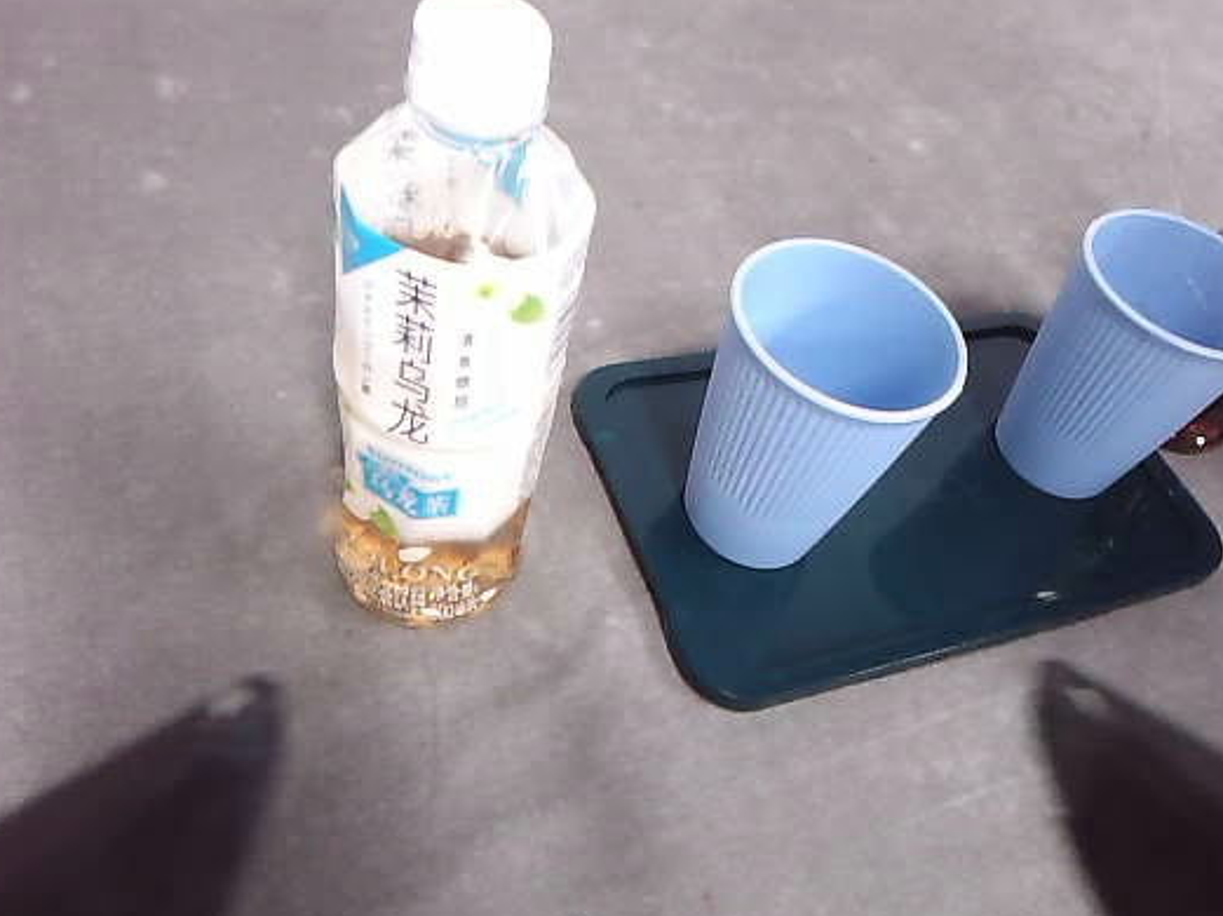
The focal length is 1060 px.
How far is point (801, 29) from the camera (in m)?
0.684
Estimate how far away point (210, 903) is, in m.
0.108
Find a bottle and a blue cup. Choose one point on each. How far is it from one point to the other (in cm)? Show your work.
Bottle: pixel (463, 200), depth ~ 24.1 cm
Blue cup: pixel (839, 353), depth ~ 39.9 cm
Offset in the image plane ~ 11.3 cm
Depth offset = 39.9 - 24.1 = 15.8 cm
Total distance = sqrt(offset in the image plane**2 + depth offset**2) = sqrt(11.3**2 + 15.8**2) = 19.4 cm
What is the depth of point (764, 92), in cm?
62.9
